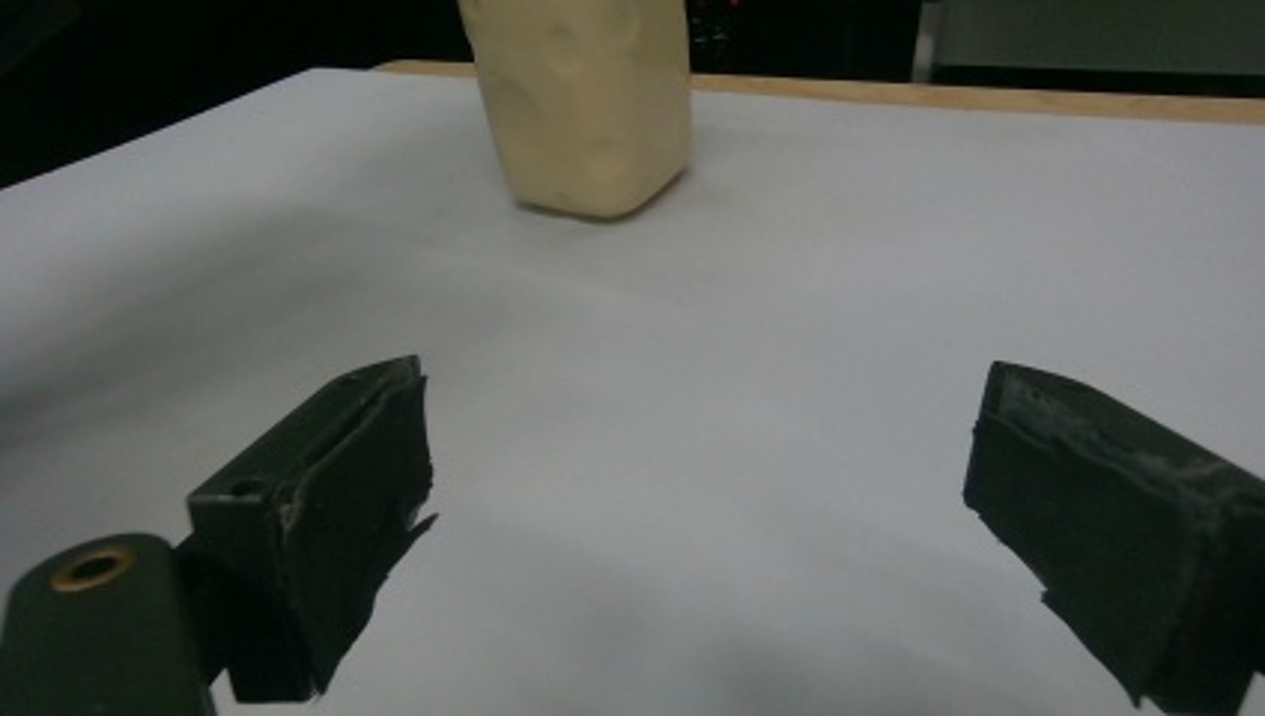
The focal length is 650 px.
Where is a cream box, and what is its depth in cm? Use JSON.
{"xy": [589, 102], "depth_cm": 27.6}
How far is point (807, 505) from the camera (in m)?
0.181
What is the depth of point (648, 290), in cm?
27.1
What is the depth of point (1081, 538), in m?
0.073
